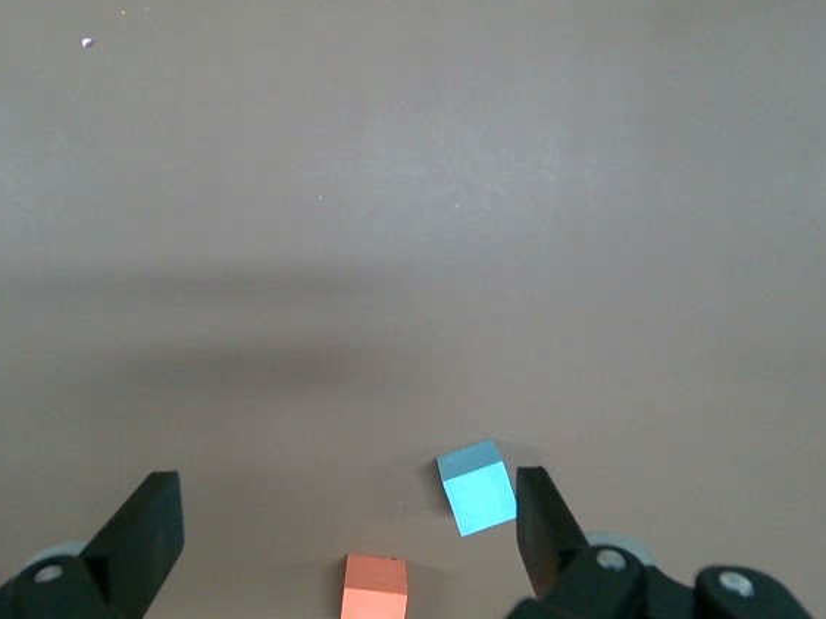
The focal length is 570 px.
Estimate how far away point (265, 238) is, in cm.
56.8
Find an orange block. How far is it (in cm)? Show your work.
Position in the image: (376, 581)
Endpoints: (344, 586), (406, 586)
Size in pixels = 406 − 344 = 62 px
Real size ≈ 6.1 cm
Depth = focal length × real size / size in pixels = 570 × 6.1 / 62 = 56.1 cm
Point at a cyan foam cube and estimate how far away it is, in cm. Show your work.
Position in the image: (475, 478)
Endpoints: (464, 447), (491, 525)
Size in pixels = √((491 − 464)² + (525 − 447)²) = 83 px
Real size ≈ 7.7 cm
Depth = focal length × real size / size in pixels = 570 × 7.7 / 83 = 52.9 cm
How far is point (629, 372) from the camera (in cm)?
58.7
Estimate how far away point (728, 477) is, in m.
0.600
